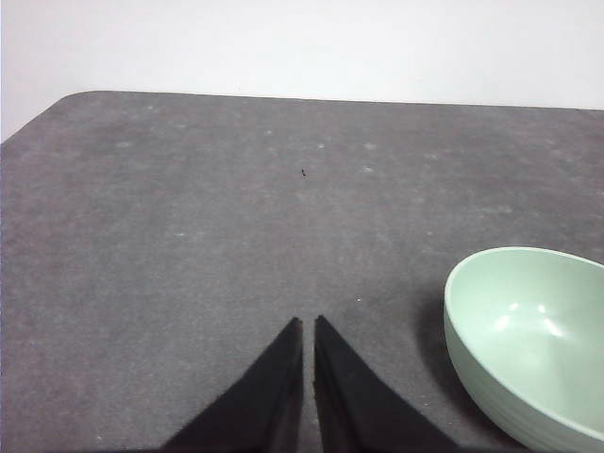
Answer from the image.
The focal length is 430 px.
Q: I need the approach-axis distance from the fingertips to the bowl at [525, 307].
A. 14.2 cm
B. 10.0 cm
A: A
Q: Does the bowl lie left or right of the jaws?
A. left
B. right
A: B
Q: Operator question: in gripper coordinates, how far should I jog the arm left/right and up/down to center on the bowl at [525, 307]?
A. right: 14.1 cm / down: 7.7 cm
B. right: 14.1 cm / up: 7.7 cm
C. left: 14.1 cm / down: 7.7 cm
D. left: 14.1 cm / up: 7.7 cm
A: A
